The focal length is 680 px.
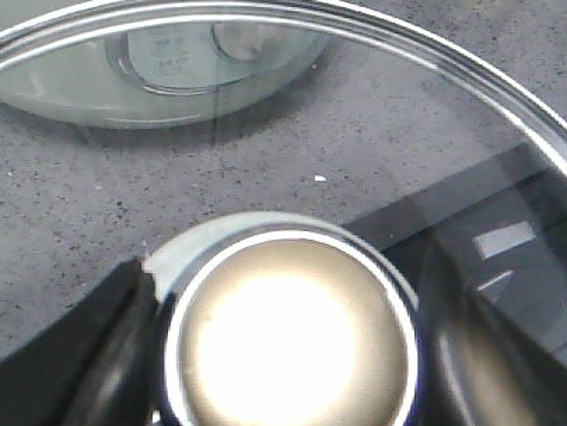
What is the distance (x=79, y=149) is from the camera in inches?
14.56

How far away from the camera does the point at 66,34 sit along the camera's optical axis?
18.5 centimetres

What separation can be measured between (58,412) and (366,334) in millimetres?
48

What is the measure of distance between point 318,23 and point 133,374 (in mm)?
134

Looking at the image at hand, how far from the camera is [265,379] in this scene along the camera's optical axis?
104 millimetres

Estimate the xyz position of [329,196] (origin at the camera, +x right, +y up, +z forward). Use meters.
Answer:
(0.025, 0.009, 0.367)

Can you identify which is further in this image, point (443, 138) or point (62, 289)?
point (443, 138)

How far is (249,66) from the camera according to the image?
343 millimetres

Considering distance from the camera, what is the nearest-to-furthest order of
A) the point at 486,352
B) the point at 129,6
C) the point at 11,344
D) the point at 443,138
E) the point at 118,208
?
the point at 486,352 < the point at 129,6 < the point at 11,344 < the point at 118,208 < the point at 443,138

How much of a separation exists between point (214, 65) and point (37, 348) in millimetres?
256

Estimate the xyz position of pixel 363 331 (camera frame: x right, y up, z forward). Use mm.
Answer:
(12, -18, 108)

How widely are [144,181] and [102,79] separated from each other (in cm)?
5.9

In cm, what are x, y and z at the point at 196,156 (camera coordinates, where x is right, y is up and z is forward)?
(-4.7, 3.1, 37.4)

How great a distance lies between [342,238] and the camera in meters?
0.114

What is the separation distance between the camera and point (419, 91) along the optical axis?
427 millimetres

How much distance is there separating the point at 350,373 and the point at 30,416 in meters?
0.048

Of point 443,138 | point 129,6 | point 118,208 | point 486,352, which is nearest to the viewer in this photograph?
point 486,352

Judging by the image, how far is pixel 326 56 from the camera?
44.1 cm

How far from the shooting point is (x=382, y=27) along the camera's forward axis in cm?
20.1

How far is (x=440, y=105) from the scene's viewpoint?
420mm

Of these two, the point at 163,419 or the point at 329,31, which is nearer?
the point at 163,419

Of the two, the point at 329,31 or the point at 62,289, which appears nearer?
the point at 329,31

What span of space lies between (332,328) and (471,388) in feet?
0.074
